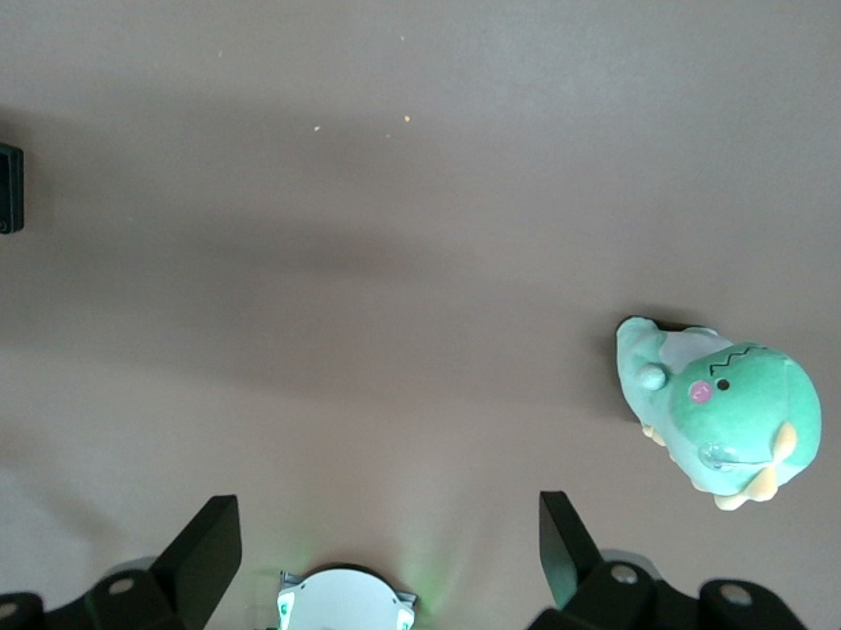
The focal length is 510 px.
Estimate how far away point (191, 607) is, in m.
0.119
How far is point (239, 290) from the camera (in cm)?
52.0
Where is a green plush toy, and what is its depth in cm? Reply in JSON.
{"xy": [731, 407], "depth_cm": 36.8}
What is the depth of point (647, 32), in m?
0.411
